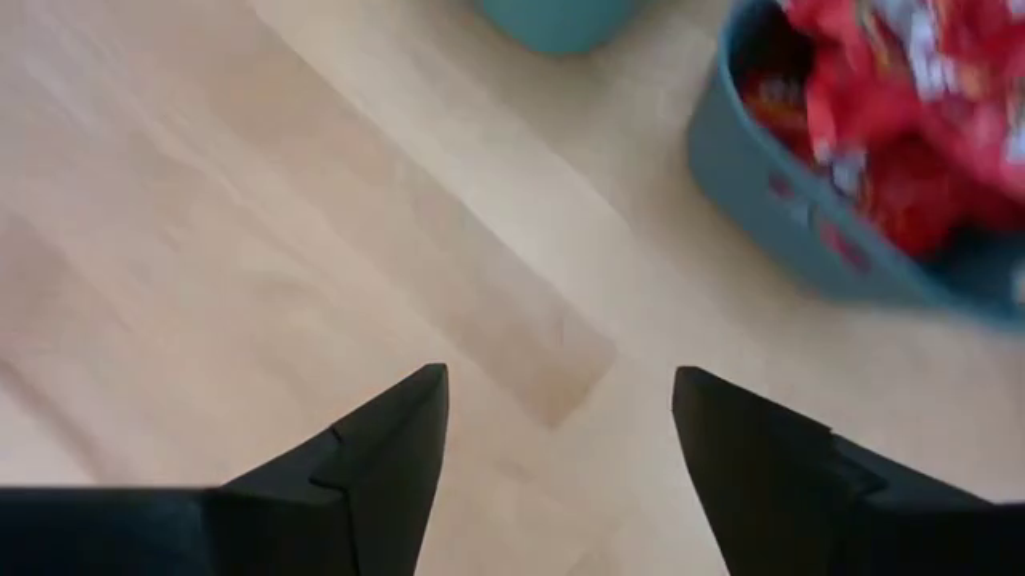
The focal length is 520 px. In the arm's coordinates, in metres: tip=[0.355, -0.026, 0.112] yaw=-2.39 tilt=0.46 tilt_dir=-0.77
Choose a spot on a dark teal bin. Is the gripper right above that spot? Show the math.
Dark teal bin: at (780, 200)
Going straight down, the gripper lands at: (545, 361)
Offset right in the image ≈ 0.082 m
Offset up in the image ≈ 0.058 m
Image right, in the arm's axes = (cos(yaw), sin(yaw)) = (cos(-2.39), sin(-2.39)) = (-0.731, -0.683)
Image up, in the arm's axes = (-sin(yaw), cos(yaw)) = (0.683, -0.731)
Move = offset right × image right + offset up × image up = 0.082 × (-0.731, -0.683) + 0.058 × (0.683, -0.731) = (-0.020, -0.098) m
Target = tip + move = (0.355, -0.026) + (-0.020, -0.098) = (0.335, -0.124) m
Distance to move = √((-0.020)² + (-0.098)²) = 0.100 m
Lined up (within 0.02 m)? 0.100 ≥ 0.02, so no
